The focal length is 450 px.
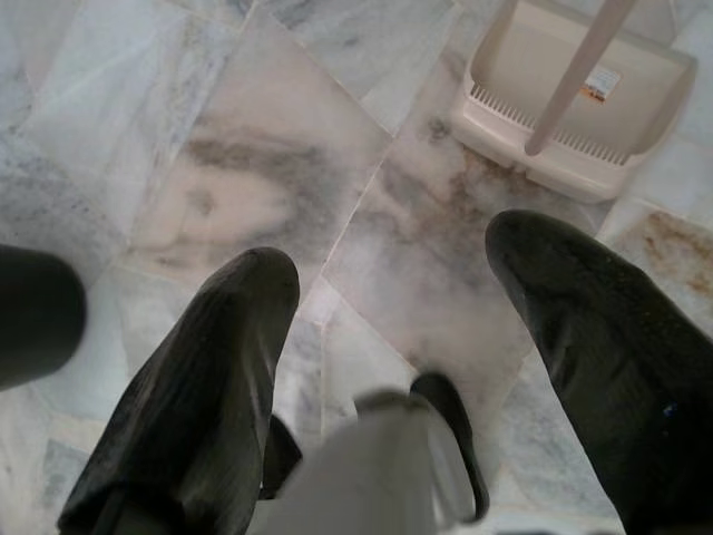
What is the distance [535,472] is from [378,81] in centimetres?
58.8

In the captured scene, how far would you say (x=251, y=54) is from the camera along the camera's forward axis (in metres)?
0.720

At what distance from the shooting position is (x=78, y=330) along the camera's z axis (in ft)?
2.445

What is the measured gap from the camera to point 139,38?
2.534 feet

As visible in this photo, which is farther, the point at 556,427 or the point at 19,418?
the point at 19,418

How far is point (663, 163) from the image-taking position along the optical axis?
0.580 m

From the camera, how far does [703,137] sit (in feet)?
1.873

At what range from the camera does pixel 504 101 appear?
24.21 inches

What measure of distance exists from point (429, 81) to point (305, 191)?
0.792ft

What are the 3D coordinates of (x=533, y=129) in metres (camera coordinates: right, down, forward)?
(0.206, -0.155, 0.524)

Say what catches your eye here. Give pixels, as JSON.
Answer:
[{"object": "beige dustpan", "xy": [579, 107]}]

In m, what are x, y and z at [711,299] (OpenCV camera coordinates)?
(0.448, 0.047, 0.567)

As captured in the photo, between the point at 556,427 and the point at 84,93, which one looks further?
the point at 84,93

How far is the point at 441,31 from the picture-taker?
656 mm

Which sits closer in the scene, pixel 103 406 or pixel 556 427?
pixel 556 427

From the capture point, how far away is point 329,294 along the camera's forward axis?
665mm

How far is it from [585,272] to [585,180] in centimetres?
51.7

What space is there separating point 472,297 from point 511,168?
0.592ft
